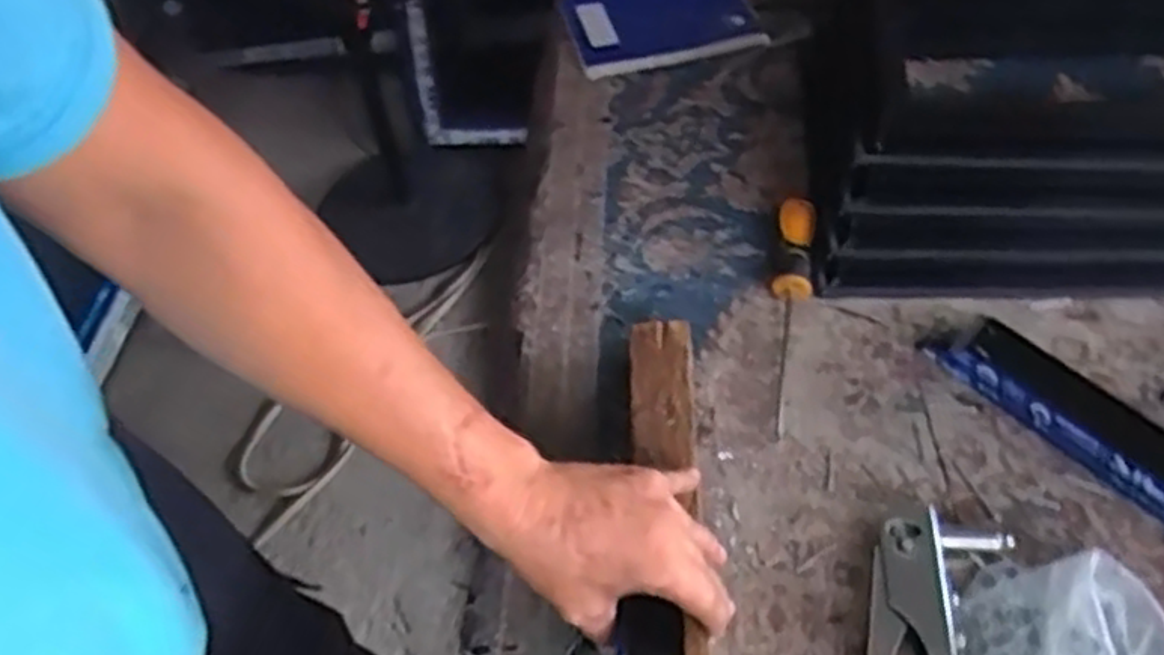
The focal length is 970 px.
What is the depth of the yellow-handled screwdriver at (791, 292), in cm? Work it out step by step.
Edge pixels: (788, 197), (781, 437)
Real span across the view ≈ 19.3 cm
Apparent span = √((788 - 781)² + (437 - 197)²) = 240 px
Depth = focal length × real span / apparent span = 970 × 19.3 / 240 = 78.0 cm
